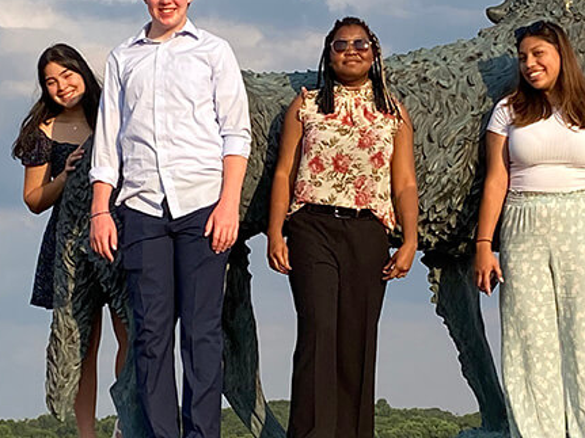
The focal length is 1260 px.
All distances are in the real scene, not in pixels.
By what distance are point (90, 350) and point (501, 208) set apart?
7.58 ft

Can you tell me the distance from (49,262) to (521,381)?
264 centimetres

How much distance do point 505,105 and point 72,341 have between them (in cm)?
252

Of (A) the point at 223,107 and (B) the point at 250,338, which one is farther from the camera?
(B) the point at 250,338

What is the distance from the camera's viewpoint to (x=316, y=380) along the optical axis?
537cm

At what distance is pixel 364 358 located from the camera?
5.48m

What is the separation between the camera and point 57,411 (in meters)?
6.50

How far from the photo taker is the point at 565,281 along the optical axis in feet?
17.8

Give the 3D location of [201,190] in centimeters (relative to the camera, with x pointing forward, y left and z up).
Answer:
(533, 38, 12)

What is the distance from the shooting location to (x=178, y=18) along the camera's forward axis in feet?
17.9

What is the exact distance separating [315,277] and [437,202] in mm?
1293

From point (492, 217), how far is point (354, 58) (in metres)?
0.91

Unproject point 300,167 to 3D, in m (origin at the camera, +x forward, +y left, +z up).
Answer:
(5.50, -0.04, 0.22)

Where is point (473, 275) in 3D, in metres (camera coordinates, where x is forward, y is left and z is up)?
(6.91, -1.00, -0.31)

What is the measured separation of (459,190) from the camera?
21.3ft

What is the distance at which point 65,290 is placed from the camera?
6.51m

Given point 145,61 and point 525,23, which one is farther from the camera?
point 525,23

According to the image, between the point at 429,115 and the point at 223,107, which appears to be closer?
the point at 223,107

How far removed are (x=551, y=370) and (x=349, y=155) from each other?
50.9 inches

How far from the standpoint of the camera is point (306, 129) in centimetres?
551

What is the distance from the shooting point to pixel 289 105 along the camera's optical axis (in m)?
6.17
